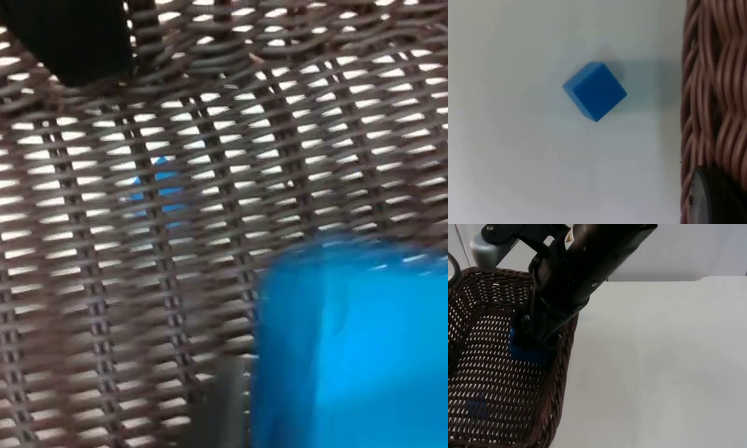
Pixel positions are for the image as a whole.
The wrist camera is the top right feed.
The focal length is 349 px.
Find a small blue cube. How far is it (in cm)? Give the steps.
Position in the image: (595, 90)
Opposite edges: (578, 71), (610, 109)
Size in the image = √((610 - 578)² + (109 - 71)²) = 50 px
Real size ≈ 3.7 cm
Distance from the camera = focal length · real size / size in the image = 349 · 3.7 / 50 = 25.8 cm
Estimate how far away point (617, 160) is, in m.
0.279
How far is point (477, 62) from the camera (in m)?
0.241
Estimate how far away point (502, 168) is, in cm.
25.1
